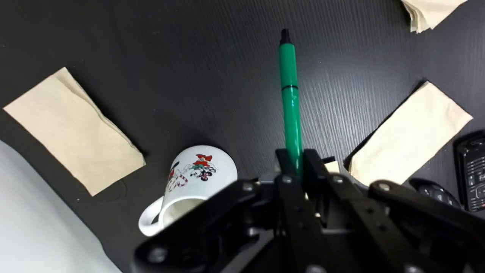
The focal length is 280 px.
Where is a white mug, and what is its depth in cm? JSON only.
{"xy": [202, 170], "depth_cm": 36.0}
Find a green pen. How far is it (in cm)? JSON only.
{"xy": [287, 47], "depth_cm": 18.3}
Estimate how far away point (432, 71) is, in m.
0.368
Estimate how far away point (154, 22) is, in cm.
32.5
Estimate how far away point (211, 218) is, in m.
0.099
